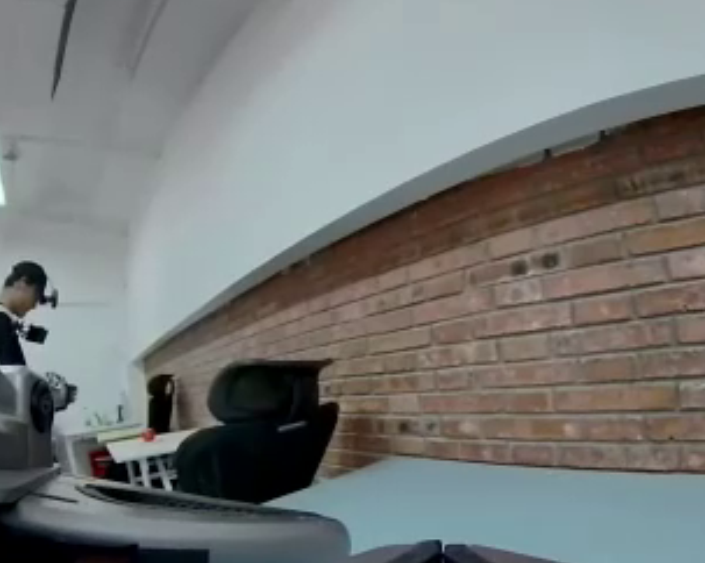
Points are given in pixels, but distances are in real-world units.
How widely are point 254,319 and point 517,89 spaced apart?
1.339m

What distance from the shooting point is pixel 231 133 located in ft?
5.541

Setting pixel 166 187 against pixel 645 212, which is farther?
pixel 166 187

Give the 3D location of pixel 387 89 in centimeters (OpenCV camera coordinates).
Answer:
(7.0, -49.0, 88.4)

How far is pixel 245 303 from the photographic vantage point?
1676 millimetres

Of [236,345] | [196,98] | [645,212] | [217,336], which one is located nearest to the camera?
[645,212]

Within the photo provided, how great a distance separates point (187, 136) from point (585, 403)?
8.842 ft

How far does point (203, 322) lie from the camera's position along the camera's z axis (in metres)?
2.143

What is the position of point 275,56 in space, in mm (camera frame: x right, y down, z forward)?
(-350, -944, 1462)

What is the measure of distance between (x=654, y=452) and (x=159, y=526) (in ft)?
2.301

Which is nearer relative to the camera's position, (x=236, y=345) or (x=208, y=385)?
(x=236, y=345)

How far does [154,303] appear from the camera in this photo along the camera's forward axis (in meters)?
2.635

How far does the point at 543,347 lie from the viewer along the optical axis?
620 millimetres

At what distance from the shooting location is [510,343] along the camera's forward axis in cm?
67.6

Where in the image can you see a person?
(10, 312)

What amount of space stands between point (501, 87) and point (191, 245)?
1752mm

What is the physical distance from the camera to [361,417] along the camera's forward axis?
100.4 cm

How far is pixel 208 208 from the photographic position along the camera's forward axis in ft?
5.891
